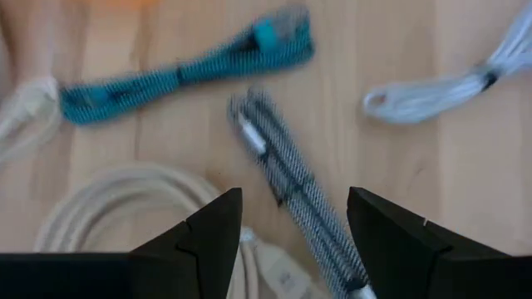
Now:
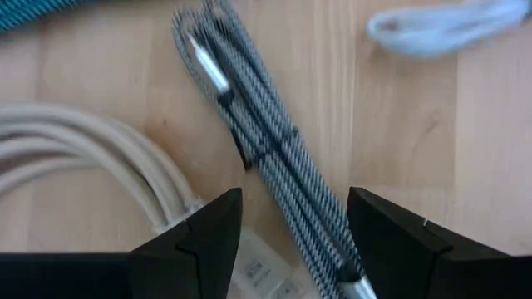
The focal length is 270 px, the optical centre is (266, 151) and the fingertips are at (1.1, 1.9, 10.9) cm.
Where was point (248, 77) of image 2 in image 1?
[278, 140]
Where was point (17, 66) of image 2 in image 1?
[123, 136]
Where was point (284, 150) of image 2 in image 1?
[305, 191]
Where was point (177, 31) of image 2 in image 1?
[229, 108]
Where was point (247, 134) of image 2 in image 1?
[278, 180]
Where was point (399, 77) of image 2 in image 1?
[390, 137]
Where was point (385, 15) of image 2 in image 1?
[376, 91]
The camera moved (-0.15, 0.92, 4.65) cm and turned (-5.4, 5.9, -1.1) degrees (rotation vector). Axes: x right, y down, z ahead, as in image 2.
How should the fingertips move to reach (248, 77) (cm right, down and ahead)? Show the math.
Same point in image 1: (278, 140)
Lens distortion: small
Corrected for the turn = (278, 140) rotated by (5.4, -5.9, 1.1) degrees = (251, 114)
Disparity in y = 114 - 77 = 37 px
Pixels from centre = 114 - 151 = -37 px
Depth = (focal length * move down - pixels from centre * move ahead) / disparity = (270 * 0.92 - (-37) * 4.65) / 37 = (248.4 - (-172.05)) / 37 = 420.45 / 37 = 11.4 cm
Right of the camera = (x - centre x) * depth / focal length = (248 - 266) * 11.4 / 270 = -0.8 cm
Down from the camera = (y - centre y) * depth / focal length = (77 - 151) * 11.4 / 270 = -3.1 cm
From the fingertips = (right, down, depth) - fingertips = (-0.8, -3.1, 11.4) - (1.1, 1.9, 10.9) = (-1.9, -5.0, 0.5) cm
Between the fingers? no
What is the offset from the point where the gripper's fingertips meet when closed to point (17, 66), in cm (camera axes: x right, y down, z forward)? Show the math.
Same point in image 1: (123, 136)
Lens distortion: small
Corrected for the turn = (123, 136) rotated by (5.4, -5.9, 1.1) degrees = (84, 105)
Disparity in x = 84 - 17 = 67 px
Pixels from centre = 84 - 266 = -182 px
Depth = (focal length * move right - pixels from centre * move ahead) / disparity = (270 * (-0.15) - (-182) * 4.65) / 67 = (-40.5 - (-846.3)) / 67 = 805.8 / 67 = 12.0 cm
Right of the camera = (x - centre x) * depth / focal length = (17 - 266) * 12.0 / 270 = -11.1 cm
Down from the camera = (y - centre y) * depth / focal length = (66 - 151) * 12.0 / 270 = -3.8 cm
From the fingertips = (right, down, depth) - fingertips = (-11.1, -3.8, 12.0) - (1.1, 1.9, 10.9) = (-12.2, -5.7, 1.1) cm
Between the fingers? no
